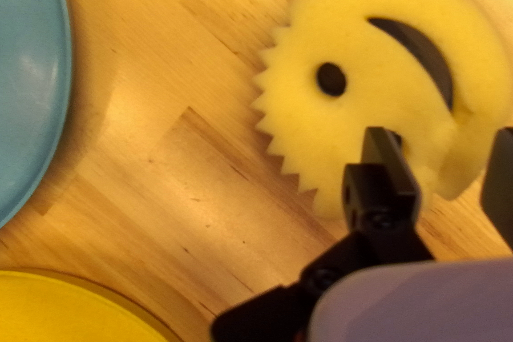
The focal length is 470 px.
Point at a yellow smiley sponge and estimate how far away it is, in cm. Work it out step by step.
Position in the image: (317, 119)
Edges: (255, 107), (509, 65)
Size in the image = √((509 - 255)² + (107 - 65)²) = 257 px
Real size ≈ 10.7 cm
Depth = focal length · real size / size in the image = 470 · 10.7 / 257 = 19.6 cm
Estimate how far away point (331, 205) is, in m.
0.222
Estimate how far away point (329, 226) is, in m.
0.244
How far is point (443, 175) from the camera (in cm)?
20.7
